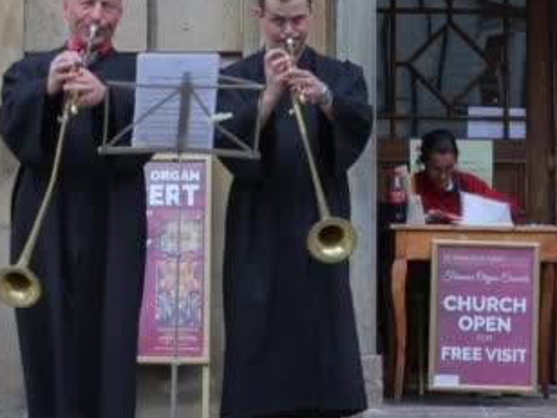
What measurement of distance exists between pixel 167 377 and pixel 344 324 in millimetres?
2196

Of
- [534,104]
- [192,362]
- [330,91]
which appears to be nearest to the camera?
[330,91]

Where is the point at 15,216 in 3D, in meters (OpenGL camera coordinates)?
(-0.98, -0.03, -6.29)

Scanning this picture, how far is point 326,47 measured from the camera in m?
8.41

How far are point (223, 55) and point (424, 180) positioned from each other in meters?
1.49

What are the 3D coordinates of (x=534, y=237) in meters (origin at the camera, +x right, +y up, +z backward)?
(1.31, -0.15, -8.80)

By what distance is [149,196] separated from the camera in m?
8.27

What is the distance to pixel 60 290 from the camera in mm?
6182

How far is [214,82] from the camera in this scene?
576 centimetres

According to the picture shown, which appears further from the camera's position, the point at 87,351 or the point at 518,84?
the point at 518,84

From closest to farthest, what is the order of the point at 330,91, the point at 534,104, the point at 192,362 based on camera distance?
1. the point at 330,91
2. the point at 192,362
3. the point at 534,104

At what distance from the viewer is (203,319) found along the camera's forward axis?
8.20 metres

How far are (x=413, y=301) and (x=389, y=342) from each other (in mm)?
255

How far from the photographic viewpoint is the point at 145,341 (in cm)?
818

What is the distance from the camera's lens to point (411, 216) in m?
9.00

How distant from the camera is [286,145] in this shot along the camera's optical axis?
20.3 feet

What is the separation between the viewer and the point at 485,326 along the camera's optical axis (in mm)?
8685

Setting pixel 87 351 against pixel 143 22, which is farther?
pixel 143 22

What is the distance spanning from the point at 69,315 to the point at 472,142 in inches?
171

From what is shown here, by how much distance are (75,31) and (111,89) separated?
0.28 m

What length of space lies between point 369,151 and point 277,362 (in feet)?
8.25

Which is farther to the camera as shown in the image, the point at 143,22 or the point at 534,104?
the point at 534,104

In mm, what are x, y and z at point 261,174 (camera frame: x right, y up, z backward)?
(-63, 126, -6222)
